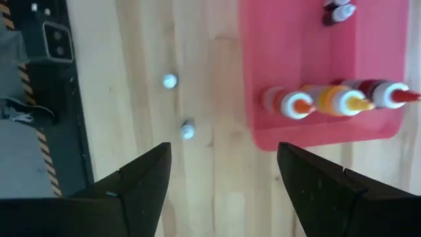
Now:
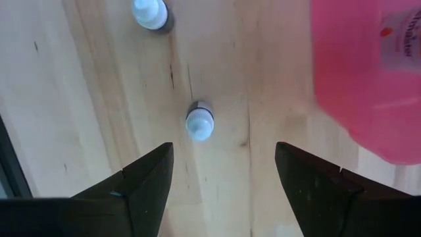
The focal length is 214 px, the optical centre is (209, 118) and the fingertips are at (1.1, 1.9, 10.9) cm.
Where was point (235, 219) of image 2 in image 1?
[204, 188]
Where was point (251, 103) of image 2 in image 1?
[214, 123]
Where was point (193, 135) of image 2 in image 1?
[183, 136]
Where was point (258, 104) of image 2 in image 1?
[218, 124]
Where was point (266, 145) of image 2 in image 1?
[221, 147]
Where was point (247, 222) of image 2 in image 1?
[211, 191]
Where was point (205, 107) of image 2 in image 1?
[190, 124]
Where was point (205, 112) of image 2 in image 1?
[190, 126]
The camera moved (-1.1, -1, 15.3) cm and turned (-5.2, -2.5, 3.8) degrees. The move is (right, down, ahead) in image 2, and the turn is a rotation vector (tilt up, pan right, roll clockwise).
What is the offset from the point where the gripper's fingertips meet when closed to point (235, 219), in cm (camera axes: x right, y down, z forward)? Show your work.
In image 1: (204, 188)
Lens distortion: small
Corrected for the turn = (204, 188) rotated by (5.2, 2.5, -3.8) degrees = (217, 167)
Parallax in y = 167 - 219 = -52 px
Pixels from centre = 167 - 118 = 49 px
Depth = (focal length · move down - pixels from centre · move ahead) / parallax = (214 · (-1) - 49 · 15.3) / (-52) = (-214 - 749.7) / (-52) = -963.7 / (-52) = 18.5 cm
Right of the camera = (x - centre x) · depth / focal length = (235 - 209) · 18.5 / 214 = 2.2 cm
Down from the camera = (y - centre y) · depth / focal length = (219 - 118) · 18.5 / 214 = 8.7 cm
From the fingertips = (right, down, depth) - fingertips = (2.2, 8.7, 18.5) - (1.1, 1.9, 10.9) = (1.1, 6.8, 7.6) cm
Would the fingertips close on that exact spot? no
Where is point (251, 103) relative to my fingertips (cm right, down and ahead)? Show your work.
In image 1: (214, 123)
Lens distortion: small
Corrected for the turn = (214, 123) rotated by (5.2, 2.5, -3.8) degrees = (223, 103)
Parallax in x = 223 - 251 = -28 px
Pixels from centre = 223 - 209 = 14 px
Depth = (focal length · move right - pixels from centre · move ahead) / parallax = (214 · (-1.1) - 14 · 15.3) / (-28) = (-235.4 - 214.2) / (-28) = -449.6 / (-28) = 16.1 cm
Right of the camera = (x - centre x) · depth / focal length = (251 - 209) · 16.1 / 214 = 3.2 cm
Down from the camera = (y - centre y) · depth / focal length = (103 - 118) · 16.1 / 214 = -1.1 cm
From the fingertips = (right, down, depth) - fingertips = (3.2, -1.1, 16.1) - (1.1, 1.9, 10.9) = (2.1, -3.0, 5.2) cm
Would the fingertips close on that exact spot? no
